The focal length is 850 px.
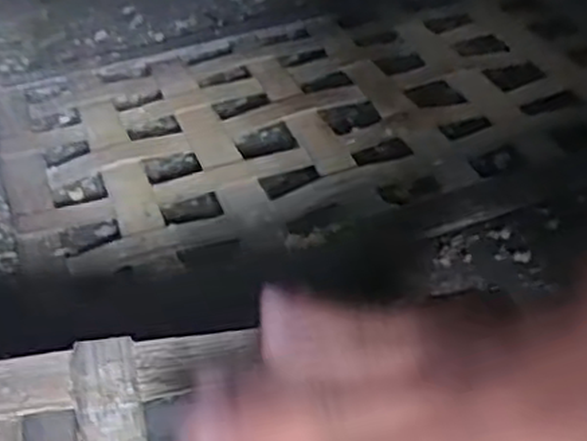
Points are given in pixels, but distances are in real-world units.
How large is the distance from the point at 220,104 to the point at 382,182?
0.17 m

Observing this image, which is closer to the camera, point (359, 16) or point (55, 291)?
point (55, 291)

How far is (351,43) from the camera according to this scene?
74.4 centimetres

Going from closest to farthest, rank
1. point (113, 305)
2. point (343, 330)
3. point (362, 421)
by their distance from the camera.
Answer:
point (362, 421) → point (343, 330) → point (113, 305)

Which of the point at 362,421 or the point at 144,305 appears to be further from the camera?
the point at 144,305

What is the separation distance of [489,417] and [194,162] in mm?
399

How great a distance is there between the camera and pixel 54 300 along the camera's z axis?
0.54 meters

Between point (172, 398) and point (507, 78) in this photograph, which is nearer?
point (172, 398)

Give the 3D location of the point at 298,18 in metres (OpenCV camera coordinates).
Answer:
(0.005, -0.192, 0.807)

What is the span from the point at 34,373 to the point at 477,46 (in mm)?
513

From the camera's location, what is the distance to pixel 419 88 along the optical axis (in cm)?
69.0

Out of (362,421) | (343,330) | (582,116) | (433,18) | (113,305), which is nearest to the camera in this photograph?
(362,421)

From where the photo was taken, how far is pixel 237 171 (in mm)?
616

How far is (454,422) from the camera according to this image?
0.30 metres

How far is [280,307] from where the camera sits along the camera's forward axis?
0.33 meters

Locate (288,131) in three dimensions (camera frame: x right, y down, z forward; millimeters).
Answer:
(-4, -68, 650)

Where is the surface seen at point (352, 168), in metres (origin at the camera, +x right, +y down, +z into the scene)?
(0.042, -0.037, 0.603)

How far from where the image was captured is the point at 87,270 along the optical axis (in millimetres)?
553

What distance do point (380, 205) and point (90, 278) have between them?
19.6 cm

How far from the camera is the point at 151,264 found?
1.799 feet

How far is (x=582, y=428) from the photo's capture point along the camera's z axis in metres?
0.29

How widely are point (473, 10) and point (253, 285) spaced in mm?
385

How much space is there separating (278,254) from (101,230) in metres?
0.13
